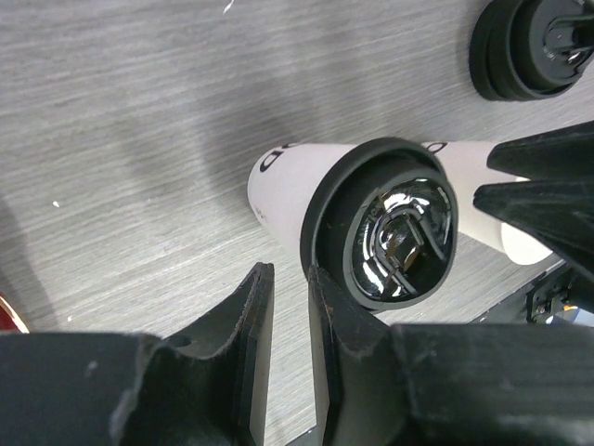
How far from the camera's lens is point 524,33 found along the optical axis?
0.909 feet

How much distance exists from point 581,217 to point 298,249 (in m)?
0.114

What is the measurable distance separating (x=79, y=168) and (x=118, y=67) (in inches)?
2.36

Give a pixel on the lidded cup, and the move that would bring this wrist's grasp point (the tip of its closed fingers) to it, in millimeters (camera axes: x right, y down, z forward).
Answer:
[390, 223], offset (45, -19, 14)

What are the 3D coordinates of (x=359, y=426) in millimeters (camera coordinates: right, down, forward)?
(9, 30, 54)

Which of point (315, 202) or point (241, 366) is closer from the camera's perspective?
point (241, 366)

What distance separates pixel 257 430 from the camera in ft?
0.295

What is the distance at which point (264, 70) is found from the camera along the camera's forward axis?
23.6cm

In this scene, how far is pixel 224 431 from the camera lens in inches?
2.44

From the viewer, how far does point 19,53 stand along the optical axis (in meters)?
0.177

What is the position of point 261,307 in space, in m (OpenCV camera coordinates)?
(-0.010, 0.022, 0.097)

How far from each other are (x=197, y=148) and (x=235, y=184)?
35 millimetres

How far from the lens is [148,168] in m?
0.220

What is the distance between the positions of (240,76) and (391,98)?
0.127 m

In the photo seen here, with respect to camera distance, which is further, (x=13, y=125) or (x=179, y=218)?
(x=179, y=218)

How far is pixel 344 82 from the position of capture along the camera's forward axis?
26.7 centimetres

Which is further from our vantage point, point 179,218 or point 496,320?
point 496,320

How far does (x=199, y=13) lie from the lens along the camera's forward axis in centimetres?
20.9
